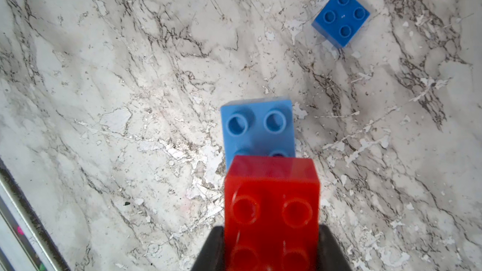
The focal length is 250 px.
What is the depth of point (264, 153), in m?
0.10
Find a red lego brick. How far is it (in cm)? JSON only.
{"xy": [272, 186], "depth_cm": 7.9}
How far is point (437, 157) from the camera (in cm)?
22.1
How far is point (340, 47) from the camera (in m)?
0.21
